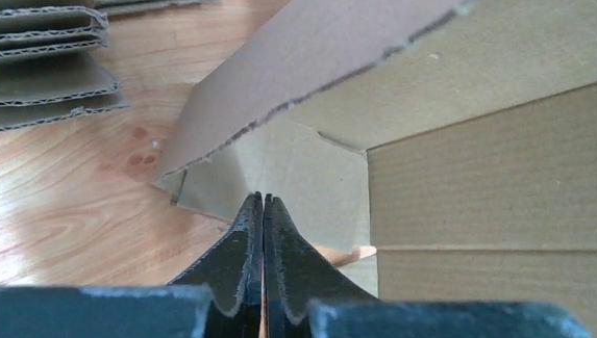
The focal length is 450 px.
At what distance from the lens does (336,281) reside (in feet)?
0.27

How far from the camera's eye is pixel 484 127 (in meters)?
0.18

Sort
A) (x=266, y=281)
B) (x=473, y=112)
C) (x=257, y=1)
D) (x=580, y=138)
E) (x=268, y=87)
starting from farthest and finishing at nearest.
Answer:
(x=257, y=1)
(x=473, y=112)
(x=580, y=138)
(x=268, y=87)
(x=266, y=281)

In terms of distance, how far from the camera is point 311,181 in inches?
8.29

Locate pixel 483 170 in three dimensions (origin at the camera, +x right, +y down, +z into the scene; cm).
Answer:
(7.0, 0.0, 17.7)

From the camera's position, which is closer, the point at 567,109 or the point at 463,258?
the point at 567,109

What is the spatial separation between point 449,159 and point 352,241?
0.199 ft

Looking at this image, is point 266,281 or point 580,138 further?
point 580,138

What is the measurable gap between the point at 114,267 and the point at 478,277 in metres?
0.14

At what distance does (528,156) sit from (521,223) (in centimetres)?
2.4

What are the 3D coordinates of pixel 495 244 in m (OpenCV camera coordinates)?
(0.072, 0.028, 0.172)

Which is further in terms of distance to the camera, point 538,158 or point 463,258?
point 463,258

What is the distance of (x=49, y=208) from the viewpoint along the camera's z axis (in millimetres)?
158

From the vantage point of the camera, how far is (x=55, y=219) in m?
0.16

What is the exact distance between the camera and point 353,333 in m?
0.03

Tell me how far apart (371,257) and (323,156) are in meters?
0.06

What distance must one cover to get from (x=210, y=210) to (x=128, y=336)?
15.7 cm

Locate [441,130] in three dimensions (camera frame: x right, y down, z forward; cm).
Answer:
(6.0, -1.6, 19.4)

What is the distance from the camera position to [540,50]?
0.435ft

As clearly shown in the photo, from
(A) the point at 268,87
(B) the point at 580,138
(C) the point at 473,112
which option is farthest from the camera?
(C) the point at 473,112

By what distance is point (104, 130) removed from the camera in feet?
0.55

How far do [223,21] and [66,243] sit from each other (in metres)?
0.11

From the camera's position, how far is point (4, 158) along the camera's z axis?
15.2 centimetres
